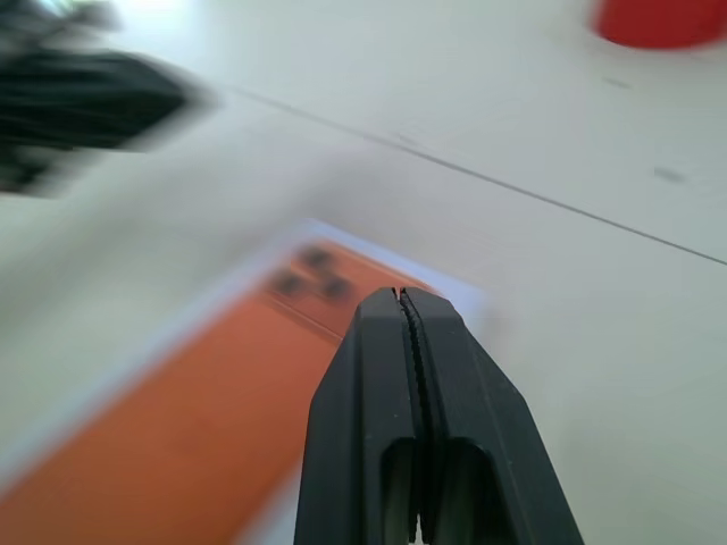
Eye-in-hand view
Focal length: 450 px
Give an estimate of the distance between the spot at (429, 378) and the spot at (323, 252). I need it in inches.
6.3

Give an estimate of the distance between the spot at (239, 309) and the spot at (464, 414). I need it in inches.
6.5

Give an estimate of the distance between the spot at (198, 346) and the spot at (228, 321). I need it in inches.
0.7

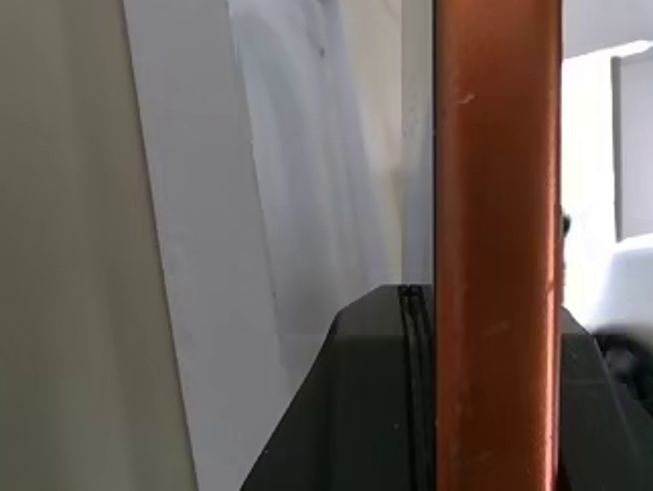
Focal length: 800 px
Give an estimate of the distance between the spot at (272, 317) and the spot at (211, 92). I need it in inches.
1.9

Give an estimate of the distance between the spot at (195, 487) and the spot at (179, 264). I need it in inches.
1.7

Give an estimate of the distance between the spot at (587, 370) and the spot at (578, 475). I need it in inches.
0.5

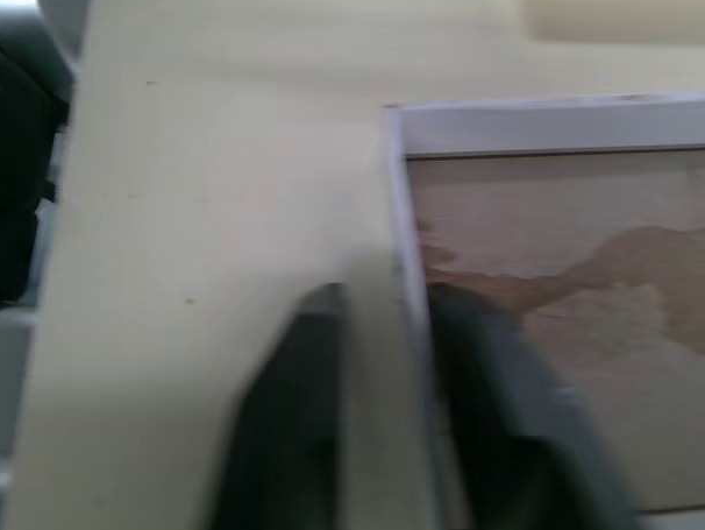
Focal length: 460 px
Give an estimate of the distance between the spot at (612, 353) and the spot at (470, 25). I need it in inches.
4.1

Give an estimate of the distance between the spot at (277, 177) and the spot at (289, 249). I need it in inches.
0.8

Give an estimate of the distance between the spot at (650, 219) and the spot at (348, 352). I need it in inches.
3.4

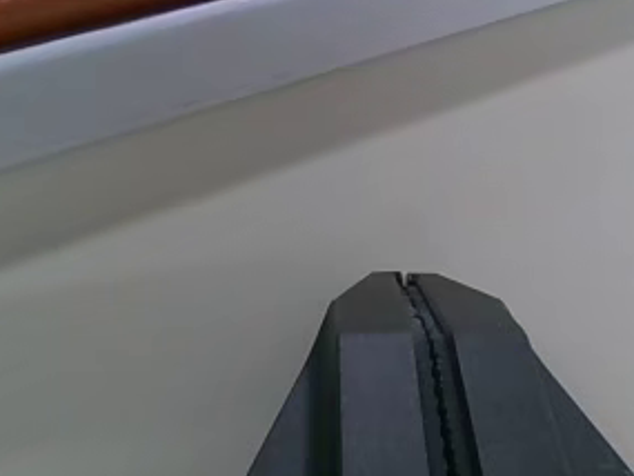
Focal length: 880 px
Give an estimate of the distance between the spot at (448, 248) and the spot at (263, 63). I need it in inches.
1.4

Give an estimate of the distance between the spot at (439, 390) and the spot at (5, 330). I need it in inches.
2.2

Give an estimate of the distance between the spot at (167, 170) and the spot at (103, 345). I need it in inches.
1.0

